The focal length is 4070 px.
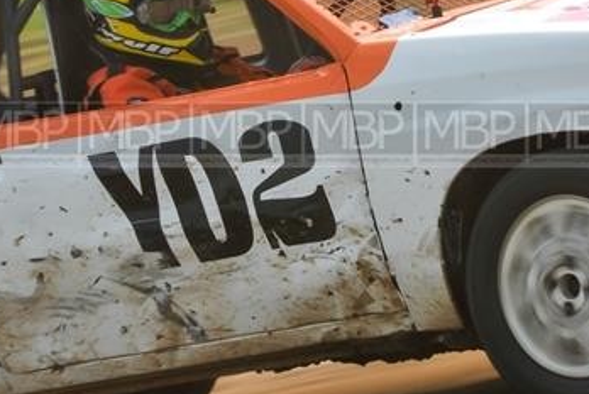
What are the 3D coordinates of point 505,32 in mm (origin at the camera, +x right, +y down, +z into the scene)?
(518, -403, 9994)

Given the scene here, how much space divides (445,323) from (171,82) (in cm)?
123

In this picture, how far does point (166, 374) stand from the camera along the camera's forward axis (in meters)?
11.1

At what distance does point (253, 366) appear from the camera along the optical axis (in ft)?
35.8

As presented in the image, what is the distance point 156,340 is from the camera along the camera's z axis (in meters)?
10.9

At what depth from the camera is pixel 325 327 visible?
10577mm

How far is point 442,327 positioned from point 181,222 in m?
0.75

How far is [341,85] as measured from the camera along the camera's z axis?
10.3 m

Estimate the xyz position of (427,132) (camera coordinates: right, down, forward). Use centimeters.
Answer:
(33, -16, 1011)

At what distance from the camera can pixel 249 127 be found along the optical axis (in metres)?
10.5

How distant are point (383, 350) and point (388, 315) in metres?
0.24

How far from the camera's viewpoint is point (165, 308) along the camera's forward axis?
10.8 meters

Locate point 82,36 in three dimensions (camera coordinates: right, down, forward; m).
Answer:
(-0.60, -0.45, 11.43)

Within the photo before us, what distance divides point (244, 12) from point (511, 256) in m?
2.79

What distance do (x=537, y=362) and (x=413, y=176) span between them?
557 millimetres

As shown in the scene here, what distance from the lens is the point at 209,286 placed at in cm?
1070

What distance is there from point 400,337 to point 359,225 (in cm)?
41

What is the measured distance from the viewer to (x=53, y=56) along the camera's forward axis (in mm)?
11512
